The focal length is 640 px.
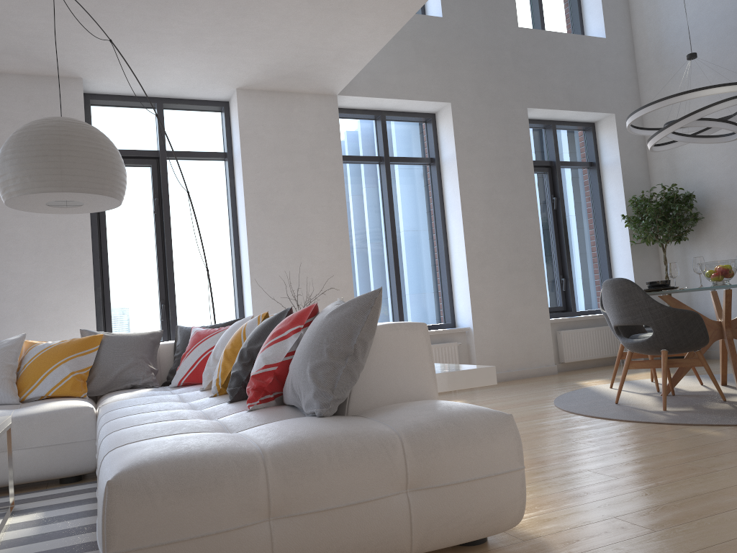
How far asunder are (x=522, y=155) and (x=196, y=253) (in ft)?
12.1

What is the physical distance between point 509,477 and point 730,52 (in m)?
6.63

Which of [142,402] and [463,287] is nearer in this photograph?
[142,402]

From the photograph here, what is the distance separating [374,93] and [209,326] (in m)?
3.18

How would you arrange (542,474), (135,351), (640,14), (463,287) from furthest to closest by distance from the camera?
1. (640,14)
2. (463,287)
3. (135,351)
4. (542,474)

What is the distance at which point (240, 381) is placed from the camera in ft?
9.42

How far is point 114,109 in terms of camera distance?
5916mm

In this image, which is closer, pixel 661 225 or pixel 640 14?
pixel 661 225

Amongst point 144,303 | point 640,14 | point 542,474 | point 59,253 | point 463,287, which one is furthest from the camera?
point 640,14

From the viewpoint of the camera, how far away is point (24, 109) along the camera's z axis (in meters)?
5.20

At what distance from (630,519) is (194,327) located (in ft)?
10.2

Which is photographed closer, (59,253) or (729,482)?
(729,482)

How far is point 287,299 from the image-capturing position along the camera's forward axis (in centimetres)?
590

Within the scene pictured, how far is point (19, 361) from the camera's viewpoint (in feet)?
13.5

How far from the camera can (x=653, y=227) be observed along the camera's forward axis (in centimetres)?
748

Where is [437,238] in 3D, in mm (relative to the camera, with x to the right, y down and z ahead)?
(775, -421, 7118)

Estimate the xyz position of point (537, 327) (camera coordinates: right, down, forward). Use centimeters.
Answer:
(184, 55, 697)

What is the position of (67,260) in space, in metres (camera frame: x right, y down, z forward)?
(-2.46, -0.13, 5.21)

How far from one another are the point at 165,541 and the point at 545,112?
6.91 meters

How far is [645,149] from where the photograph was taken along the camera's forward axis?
788 cm

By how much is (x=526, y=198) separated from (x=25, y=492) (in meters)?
5.53

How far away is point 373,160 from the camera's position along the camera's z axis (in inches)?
269

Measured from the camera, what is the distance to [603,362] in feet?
24.5
